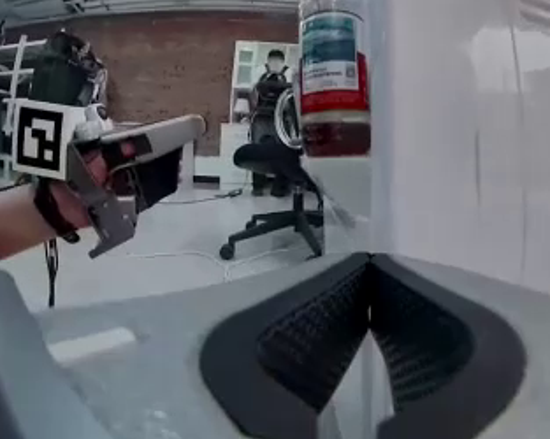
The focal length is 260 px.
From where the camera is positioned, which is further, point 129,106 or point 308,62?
point 129,106

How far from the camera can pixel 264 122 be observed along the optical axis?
2.568 meters

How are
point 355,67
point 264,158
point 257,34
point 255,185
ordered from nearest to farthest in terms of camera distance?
point 355,67 → point 264,158 → point 255,185 → point 257,34

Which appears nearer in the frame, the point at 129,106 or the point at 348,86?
the point at 348,86

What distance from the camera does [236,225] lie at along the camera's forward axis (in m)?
1.848

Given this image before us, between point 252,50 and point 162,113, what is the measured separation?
5.430ft

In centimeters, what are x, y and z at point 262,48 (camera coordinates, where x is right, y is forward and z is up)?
(-30.8, 319.8, 224.6)

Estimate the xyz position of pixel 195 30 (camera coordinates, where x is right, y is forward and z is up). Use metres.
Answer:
(-1.413, 3.516, 2.683)

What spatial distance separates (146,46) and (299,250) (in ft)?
13.759

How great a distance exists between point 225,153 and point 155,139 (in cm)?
312.0

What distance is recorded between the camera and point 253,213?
2.228 m

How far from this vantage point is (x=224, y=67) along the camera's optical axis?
3.579 m

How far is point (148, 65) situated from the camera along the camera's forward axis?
3758 millimetres

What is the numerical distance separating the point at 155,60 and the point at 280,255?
3.949m

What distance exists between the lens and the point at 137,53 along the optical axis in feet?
12.250

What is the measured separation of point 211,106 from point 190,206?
1977 mm

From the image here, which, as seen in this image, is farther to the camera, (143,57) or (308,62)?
(143,57)

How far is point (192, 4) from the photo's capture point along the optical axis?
10.537 ft

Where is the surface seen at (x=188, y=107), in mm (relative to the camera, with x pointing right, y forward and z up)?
(-1335, 3813, 1526)

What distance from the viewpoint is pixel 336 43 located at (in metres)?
0.189

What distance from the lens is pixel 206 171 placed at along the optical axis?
3946 mm

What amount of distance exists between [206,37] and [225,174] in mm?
2152

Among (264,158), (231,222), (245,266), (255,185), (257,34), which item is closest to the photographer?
(264,158)
